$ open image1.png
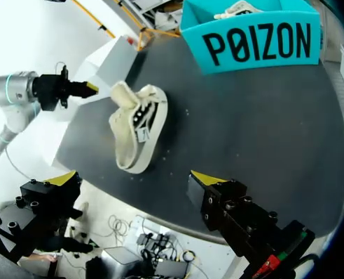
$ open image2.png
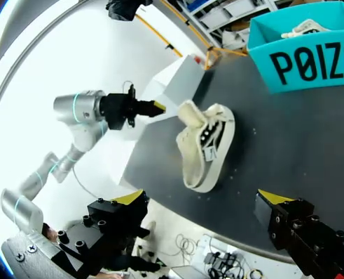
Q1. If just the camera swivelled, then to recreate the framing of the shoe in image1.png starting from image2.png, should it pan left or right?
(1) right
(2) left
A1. (1) right

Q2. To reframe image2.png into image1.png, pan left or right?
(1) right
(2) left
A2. (1) right

